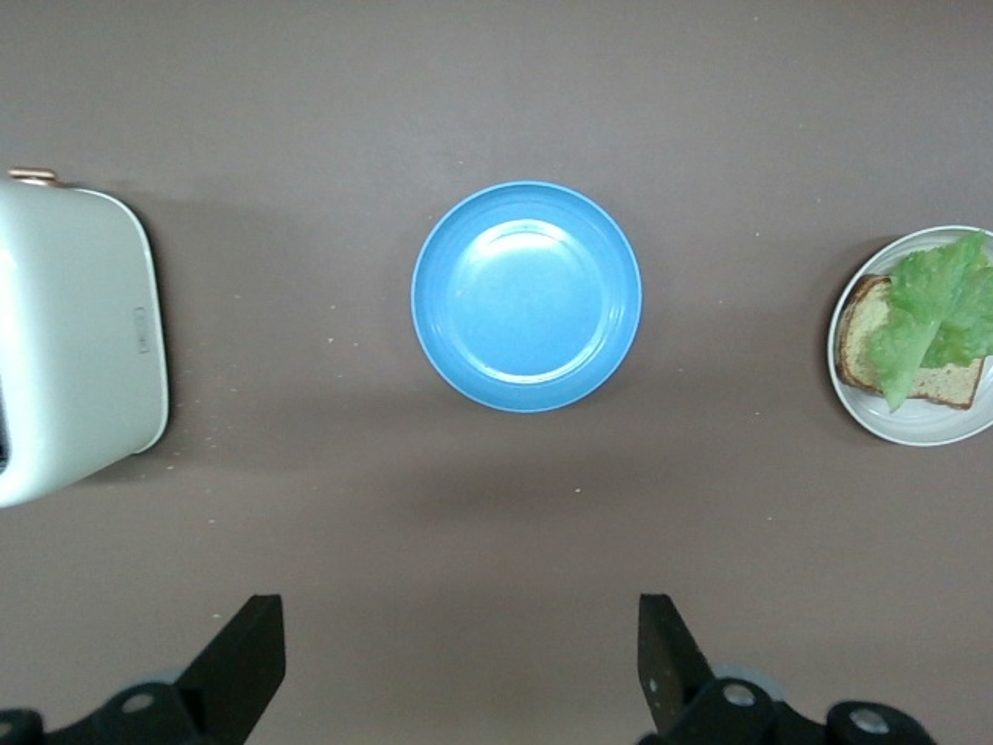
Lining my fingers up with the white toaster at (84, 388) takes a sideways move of 29.0 centimetres left.
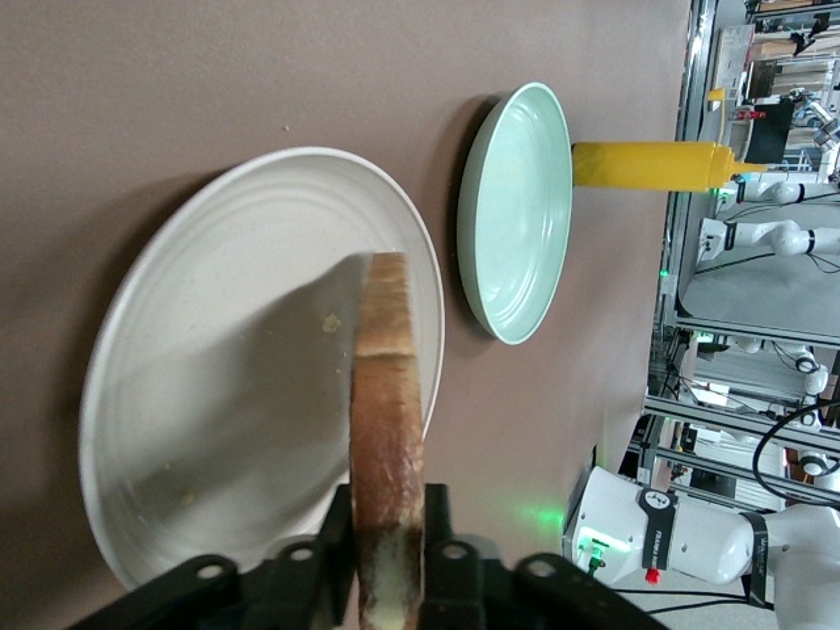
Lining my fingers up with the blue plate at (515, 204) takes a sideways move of 8.7 centimetres right.
